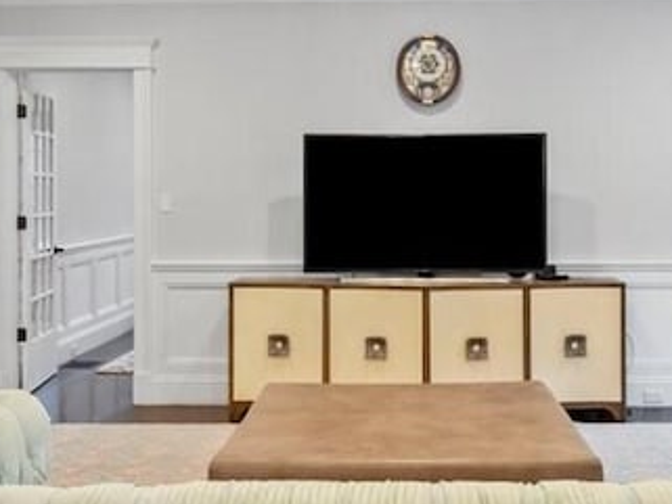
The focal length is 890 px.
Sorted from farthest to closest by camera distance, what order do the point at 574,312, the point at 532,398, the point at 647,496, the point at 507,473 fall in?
the point at 574,312, the point at 532,398, the point at 507,473, the point at 647,496

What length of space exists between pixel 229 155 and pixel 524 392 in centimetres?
261

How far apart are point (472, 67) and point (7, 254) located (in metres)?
3.12

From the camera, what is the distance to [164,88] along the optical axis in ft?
17.9

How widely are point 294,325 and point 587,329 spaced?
1638 millimetres

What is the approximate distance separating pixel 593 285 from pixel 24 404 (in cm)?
338

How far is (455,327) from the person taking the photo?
4.94 m

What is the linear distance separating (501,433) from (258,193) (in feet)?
9.26

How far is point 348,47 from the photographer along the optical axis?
5329 mm

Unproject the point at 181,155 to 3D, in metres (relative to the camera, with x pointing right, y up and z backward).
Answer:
(-0.94, 0.60, -5.49)

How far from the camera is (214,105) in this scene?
5.44 metres

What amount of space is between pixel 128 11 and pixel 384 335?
99.4 inches

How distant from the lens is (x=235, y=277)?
5.46 m

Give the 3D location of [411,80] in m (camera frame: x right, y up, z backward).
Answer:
(0.46, 1.04, -5.27)

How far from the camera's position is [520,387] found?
144 inches

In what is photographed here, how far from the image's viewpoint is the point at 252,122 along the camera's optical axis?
5.42 m

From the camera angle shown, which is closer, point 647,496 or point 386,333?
point 647,496

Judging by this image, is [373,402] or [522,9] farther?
[522,9]

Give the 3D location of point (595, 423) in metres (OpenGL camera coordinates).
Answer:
(1.44, -0.95, -4.89)

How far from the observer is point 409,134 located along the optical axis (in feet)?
17.1

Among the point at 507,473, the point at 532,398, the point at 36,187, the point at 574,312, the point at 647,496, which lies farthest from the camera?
the point at 36,187

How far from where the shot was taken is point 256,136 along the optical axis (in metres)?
5.42

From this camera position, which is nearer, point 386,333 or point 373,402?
point 373,402
